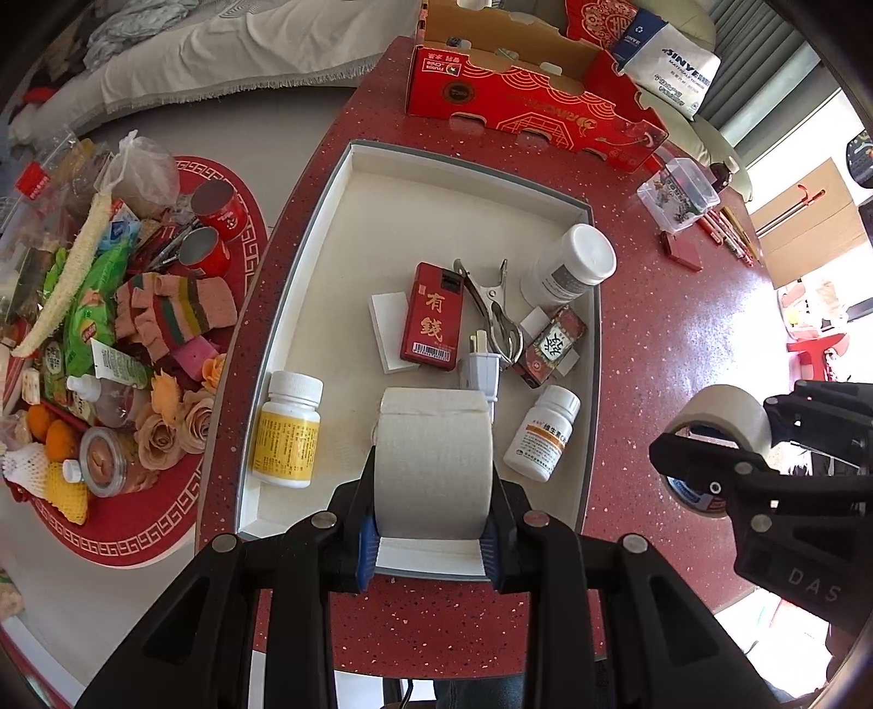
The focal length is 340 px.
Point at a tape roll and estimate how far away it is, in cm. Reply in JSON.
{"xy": [435, 446], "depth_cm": 8.3}
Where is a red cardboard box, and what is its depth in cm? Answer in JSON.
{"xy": [583, 109], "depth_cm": 23.6}
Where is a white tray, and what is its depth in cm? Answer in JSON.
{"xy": [392, 208], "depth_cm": 24.0}
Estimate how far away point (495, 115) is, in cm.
26.8
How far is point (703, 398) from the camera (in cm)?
10.4
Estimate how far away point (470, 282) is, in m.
0.22
